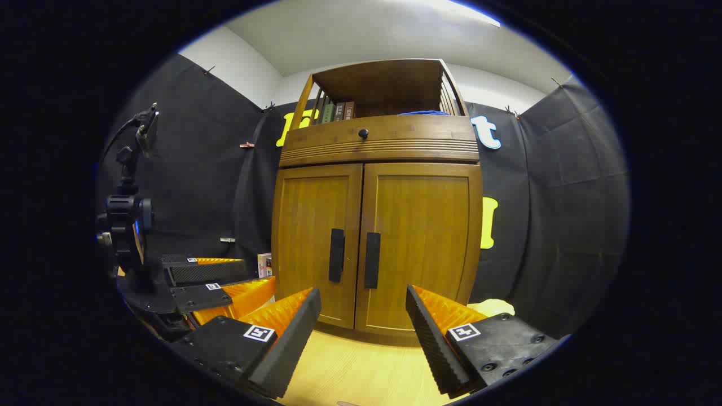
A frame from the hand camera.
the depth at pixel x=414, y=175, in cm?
39.0 cm

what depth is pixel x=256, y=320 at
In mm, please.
77 mm

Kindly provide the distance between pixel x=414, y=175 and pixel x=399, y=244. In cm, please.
17.8 cm

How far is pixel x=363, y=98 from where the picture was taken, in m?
0.776 m

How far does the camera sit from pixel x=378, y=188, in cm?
41.2 cm

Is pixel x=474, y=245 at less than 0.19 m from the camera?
No

